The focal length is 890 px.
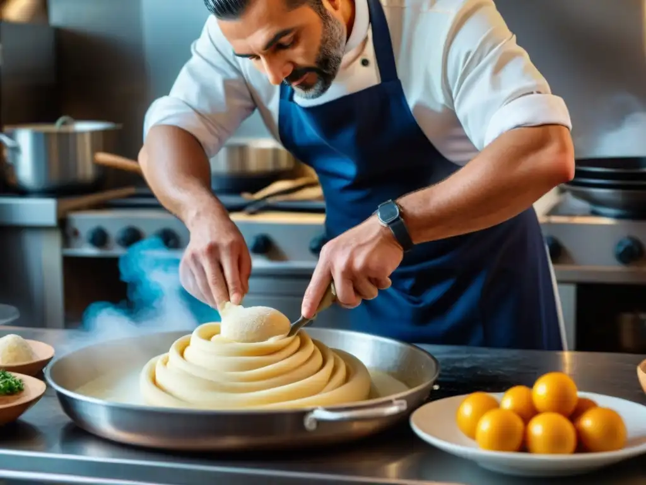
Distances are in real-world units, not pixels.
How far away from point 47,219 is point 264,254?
790mm

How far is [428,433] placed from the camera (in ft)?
3.81

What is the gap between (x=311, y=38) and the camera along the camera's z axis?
177 centimetres

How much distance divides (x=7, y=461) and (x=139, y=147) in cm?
268

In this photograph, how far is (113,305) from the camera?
3418 mm

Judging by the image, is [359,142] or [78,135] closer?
[359,142]

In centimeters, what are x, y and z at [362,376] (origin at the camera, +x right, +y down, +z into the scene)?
(6, 21, 136)

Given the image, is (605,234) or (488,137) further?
(605,234)

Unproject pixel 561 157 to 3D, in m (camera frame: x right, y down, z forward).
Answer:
(0.43, -0.15, 1.62)

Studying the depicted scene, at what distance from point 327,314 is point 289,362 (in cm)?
167

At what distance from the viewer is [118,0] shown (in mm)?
3719

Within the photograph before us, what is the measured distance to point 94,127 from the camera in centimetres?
339

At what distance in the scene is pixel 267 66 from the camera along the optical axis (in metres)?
1.74

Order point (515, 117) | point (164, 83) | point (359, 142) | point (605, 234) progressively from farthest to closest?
point (164, 83) > point (605, 234) > point (359, 142) > point (515, 117)

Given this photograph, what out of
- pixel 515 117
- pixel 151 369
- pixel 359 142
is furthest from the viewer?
pixel 359 142

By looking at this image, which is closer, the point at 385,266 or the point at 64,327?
the point at 385,266

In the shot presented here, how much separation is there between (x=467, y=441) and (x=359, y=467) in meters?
0.14

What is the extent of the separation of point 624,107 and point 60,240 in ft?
6.89

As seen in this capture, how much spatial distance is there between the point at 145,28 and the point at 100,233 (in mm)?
1043

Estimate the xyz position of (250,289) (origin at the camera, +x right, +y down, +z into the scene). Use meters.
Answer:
(-0.25, 0.16, 3.00)

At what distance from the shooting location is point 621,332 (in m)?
2.90

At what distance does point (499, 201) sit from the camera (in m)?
1.62

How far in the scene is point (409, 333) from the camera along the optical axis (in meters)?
2.13
